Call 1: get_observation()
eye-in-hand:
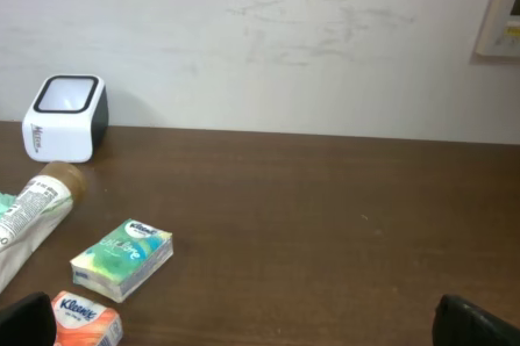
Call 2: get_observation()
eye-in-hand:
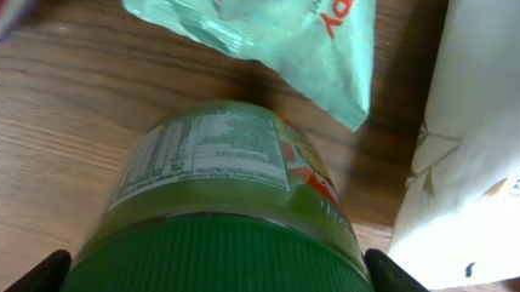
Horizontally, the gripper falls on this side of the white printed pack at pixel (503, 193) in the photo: left
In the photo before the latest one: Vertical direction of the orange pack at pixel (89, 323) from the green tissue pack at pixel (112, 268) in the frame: down
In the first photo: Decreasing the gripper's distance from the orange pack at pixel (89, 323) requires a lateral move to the left.
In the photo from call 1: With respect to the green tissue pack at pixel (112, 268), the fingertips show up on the right side of the frame.
